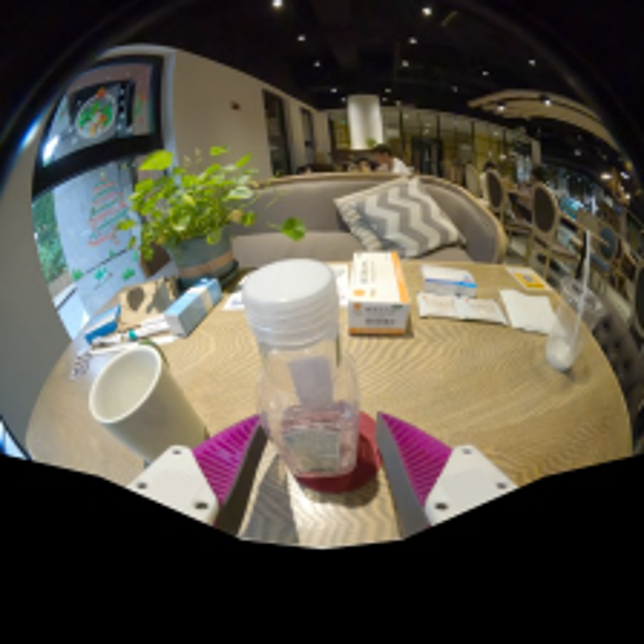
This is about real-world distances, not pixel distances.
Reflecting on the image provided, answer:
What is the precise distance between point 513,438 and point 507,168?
22.659 ft

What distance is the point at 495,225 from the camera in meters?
0.80

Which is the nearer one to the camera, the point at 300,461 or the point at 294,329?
the point at 294,329

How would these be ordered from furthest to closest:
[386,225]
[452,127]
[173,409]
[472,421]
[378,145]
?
[452,127], [378,145], [386,225], [472,421], [173,409]

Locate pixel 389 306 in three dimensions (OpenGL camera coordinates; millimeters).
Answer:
(79, 18, -288)

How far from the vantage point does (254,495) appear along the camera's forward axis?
0.542 feet

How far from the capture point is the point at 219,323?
0.37m

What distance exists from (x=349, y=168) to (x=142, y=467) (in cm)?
387.5

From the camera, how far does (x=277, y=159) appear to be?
343.8 cm

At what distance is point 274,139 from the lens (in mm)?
3219

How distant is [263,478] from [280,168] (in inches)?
174.24

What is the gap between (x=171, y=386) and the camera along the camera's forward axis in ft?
0.56

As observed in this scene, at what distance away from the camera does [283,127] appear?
3384 millimetres

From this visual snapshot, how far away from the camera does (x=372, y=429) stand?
212 millimetres

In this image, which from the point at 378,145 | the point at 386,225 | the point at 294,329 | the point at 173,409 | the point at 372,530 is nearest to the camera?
the point at 294,329

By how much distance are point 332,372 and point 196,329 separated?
32.4 centimetres

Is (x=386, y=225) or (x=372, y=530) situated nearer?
(x=372, y=530)

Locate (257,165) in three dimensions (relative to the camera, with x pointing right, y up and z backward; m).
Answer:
(-0.779, 1.865, -2.517)

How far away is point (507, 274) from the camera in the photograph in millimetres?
433

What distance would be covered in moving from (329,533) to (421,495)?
0.395 feet

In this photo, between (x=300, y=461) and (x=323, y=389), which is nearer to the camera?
(x=323, y=389)

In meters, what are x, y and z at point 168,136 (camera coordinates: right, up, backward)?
(-1.085, 1.298, -1.111)

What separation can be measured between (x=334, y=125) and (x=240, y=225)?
17.426 ft
